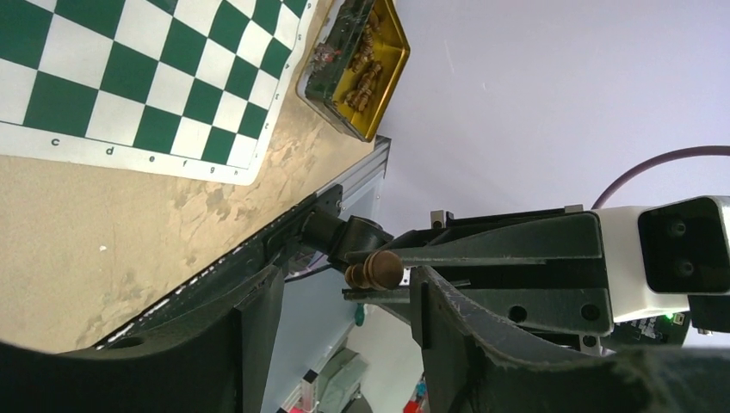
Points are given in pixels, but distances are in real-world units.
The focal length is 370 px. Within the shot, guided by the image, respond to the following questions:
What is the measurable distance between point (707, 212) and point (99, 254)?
413 millimetres

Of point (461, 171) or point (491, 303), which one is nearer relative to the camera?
point (491, 303)

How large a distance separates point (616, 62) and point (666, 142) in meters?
0.140

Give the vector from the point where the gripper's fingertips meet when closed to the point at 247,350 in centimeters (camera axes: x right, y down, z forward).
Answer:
(-2.6, 1.4, -4.7)

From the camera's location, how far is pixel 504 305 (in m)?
0.177

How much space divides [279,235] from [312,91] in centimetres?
21.2

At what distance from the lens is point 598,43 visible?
53.6cm

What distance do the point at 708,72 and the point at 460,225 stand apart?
0.510m

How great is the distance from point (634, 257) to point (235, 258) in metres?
0.434

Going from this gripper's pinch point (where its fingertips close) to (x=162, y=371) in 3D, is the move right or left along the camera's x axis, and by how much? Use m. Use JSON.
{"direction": "left", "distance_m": 0.026}

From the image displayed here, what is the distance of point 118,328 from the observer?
0.365 m

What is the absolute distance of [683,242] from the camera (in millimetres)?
167

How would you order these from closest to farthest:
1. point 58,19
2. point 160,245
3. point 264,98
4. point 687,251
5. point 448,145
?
1. point 687,251
2. point 58,19
3. point 160,245
4. point 264,98
5. point 448,145

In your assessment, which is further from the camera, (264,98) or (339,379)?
(339,379)

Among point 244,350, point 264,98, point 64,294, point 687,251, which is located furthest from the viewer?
point 264,98

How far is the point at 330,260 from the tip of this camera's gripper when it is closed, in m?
0.414

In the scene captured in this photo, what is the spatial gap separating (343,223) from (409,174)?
287mm

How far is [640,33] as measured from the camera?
507mm

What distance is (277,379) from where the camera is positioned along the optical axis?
75.0 centimetres

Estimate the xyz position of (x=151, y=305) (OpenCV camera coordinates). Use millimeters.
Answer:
(-234, 102, 392)

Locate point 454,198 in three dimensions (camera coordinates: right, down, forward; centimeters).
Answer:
(17.6, -2.5, 78.2)

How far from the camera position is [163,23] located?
11.41 inches

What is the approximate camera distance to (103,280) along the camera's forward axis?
0.330 m

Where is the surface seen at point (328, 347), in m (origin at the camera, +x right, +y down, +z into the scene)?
(-0.111, 0.359, 0.968)

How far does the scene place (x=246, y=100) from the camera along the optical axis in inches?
15.73

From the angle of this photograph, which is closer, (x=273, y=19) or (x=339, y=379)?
(x=273, y=19)

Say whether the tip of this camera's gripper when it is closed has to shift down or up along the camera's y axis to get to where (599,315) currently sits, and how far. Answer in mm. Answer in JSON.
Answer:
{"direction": "down", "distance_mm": 24}
